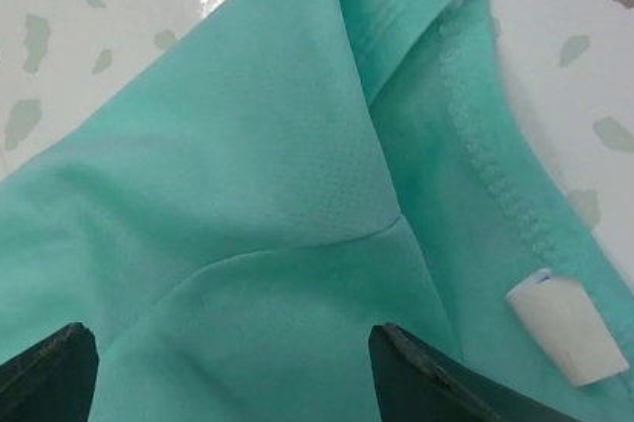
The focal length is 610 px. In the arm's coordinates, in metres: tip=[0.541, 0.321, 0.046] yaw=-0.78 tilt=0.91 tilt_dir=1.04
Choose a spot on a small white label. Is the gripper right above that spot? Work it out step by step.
Small white label: pixel (553, 306)
Spot straight below the gripper: (251, 327)
Error right in the image ≈ 0.077 m
Error up in the image ≈ 0.007 m
Image right, in the arm's axes = (cos(yaw), sin(yaw)) = (cos(-0.78), sin(-0.78)) = (0.711, -0.703)
Image up, in the arm's axes = (-sin(yaw), cos(yaw)) = (0.703, 0.711)
Move = error right · image right + error up · image up = 0.077 · (0.711, -0.703) + 0.007 · (0.703, 0.711) = (0.060, -0.049) m
Target = tip + move = (0.541, 0.321) + (0.060, -0.049) = (0.601, 0.272) m
Distance to move = √(0.060² + (-0.049)²) = 0.077 m
Lined up (within 0.02 m)? 0.077 ≥ 0.02, so no
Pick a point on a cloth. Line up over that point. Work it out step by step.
Cloth: pixel (318, 175)
Spot straight below the gripper: (251, 327)
Error right in the image ≈ 0.021 m
Error up in the image ≈ 0.039 m
Image right, in the arm's axes = (cos(yaw), sin(yaw)) = (cos(-0.78), sin(-0.78)) = (0.711, -0.703)
Image up, in the arm's axes = (-sin(yaw), cos(yaw)) = (0.703, 0.711)
Move = error right · image right + error up · image up = 0.021 · (0.711, -0.703) + 0.039 · (0.703, 0.711) = (0.042, 0.013) m
Target = tip + move = (0.541, 0.321) + (0.042, 0.013) = (0.583, 0.334) m
Distance to move = √(0.042² + 0.013²) = 0.044 m
Lined up already (within 0.02 m)? 0.044 ≥ 0.02, so no
